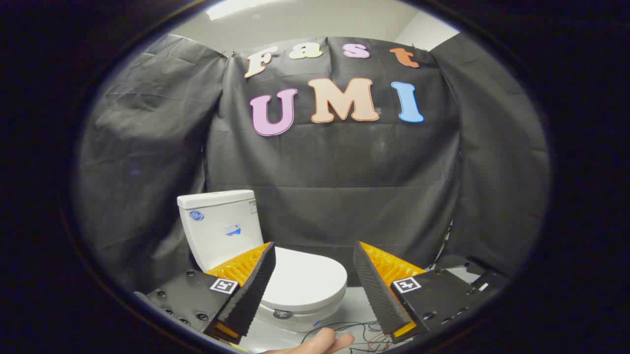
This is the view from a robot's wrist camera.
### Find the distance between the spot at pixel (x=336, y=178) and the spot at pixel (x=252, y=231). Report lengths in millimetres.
493 millimetres

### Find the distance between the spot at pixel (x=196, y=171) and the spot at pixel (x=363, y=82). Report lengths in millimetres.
1119 millimetres

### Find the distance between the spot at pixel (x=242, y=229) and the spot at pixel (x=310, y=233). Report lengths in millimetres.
370 millimetres

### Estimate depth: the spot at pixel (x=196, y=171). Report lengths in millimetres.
766 millimetres

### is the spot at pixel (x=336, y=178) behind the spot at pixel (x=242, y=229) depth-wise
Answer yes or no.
yes

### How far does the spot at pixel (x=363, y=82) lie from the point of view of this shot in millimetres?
679 millimetres

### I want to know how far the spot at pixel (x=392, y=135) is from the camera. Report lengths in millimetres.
731 millimetres

